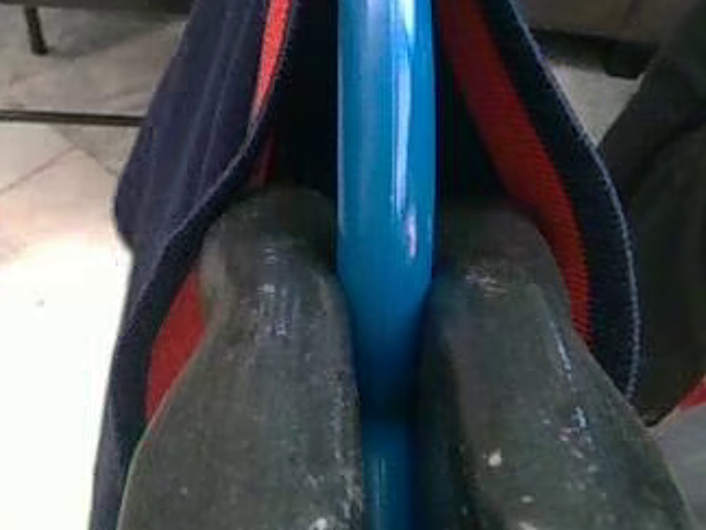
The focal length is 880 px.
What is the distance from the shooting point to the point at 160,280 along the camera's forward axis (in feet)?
0.346

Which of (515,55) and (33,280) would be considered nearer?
(515,55)

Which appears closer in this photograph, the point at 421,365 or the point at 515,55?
the point at 421,365

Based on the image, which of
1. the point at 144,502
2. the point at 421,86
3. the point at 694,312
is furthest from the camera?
the point at 694,312

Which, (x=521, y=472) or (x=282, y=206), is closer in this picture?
(x=521, y=472)

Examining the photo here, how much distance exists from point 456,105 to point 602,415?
48mm

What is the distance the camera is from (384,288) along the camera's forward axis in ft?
0.253

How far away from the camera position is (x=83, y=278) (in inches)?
37.08

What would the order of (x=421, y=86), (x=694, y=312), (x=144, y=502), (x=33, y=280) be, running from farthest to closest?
(x=33, y=280) > (x=694, y=312) > (x=421, y=86) > (x=144, y=502)

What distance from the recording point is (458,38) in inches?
3.97

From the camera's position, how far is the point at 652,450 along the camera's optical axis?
6.4cm

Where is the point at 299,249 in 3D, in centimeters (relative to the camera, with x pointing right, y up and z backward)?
(-0.5, 0.1, -8.0)

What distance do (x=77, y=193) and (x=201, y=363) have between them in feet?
3.289

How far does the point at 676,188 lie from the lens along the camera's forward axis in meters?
0.618

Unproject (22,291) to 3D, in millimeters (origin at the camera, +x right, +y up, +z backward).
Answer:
(-357, -29, -916)

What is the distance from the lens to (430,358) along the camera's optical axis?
0.073 m

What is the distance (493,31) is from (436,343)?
0.138ft

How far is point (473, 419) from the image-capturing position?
2.48 inches

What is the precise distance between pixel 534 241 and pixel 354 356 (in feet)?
0.077

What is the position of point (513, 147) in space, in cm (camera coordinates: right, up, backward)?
(1.8, 1.3, -9.8)

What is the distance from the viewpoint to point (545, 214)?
99mm

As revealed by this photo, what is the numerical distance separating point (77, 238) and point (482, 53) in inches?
36.77
